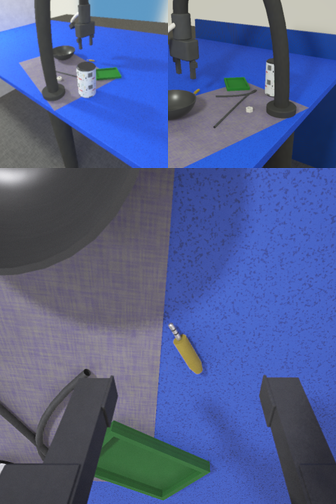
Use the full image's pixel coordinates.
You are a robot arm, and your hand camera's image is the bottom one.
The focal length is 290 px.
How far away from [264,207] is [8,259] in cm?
12.2

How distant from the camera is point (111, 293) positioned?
0.586ft

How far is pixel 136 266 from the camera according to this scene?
0.547 feet

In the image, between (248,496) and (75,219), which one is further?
(248,496)

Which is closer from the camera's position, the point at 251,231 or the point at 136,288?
the point at 251,231

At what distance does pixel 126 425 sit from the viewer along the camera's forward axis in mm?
261

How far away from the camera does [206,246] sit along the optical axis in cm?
15.7

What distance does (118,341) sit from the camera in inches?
7.93

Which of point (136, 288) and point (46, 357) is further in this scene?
point (46, 357)

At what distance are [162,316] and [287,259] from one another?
0.083 metres

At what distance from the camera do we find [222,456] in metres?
0.286

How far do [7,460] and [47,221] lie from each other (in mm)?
279

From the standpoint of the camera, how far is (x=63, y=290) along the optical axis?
0.179m

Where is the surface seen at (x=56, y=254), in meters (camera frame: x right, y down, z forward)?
(-0.043, -0.032, 0.113)

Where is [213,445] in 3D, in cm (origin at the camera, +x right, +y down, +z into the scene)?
(4.4, 10.6, 27.5)

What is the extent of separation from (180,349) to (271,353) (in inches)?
2.62

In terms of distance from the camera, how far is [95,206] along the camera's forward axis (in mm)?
114
